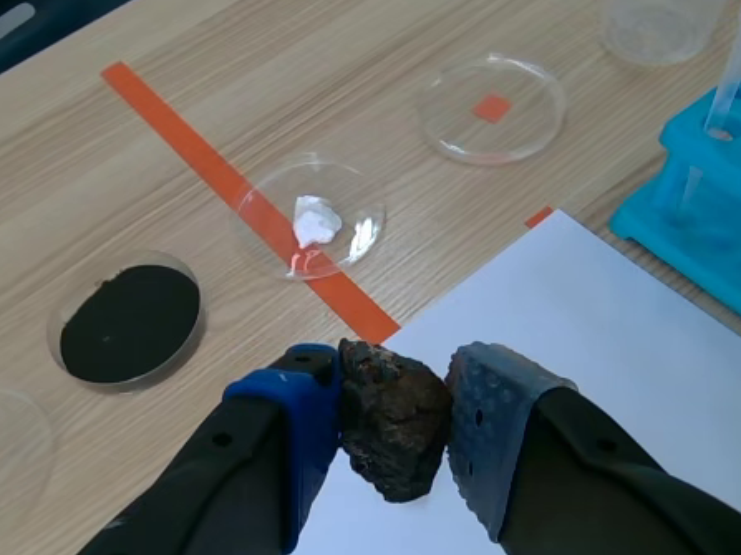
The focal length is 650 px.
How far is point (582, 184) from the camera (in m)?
0.373
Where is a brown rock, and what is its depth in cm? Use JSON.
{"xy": [392, 449], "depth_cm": 13.8}
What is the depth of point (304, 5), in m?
0.488
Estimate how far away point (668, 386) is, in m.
0.307
